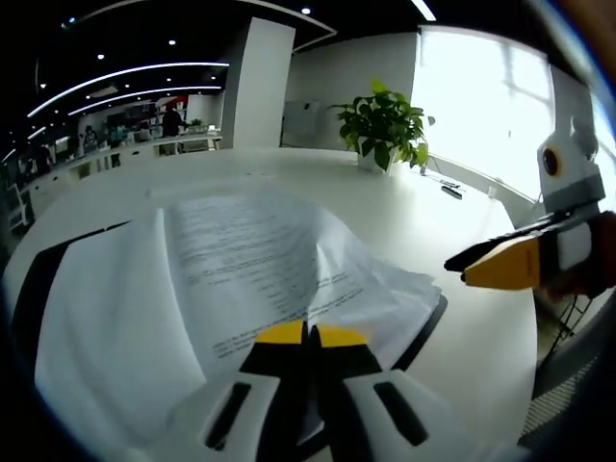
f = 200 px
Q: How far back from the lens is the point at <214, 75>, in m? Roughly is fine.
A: ~4.44 m
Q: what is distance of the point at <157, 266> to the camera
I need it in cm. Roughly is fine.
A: ~14 cm
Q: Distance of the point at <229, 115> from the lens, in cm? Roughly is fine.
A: ~231 cm
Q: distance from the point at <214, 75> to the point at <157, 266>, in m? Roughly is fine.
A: ~7.18 m
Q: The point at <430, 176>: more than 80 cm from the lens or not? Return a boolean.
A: true
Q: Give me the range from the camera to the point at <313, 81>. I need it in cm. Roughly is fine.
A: ~285 cm
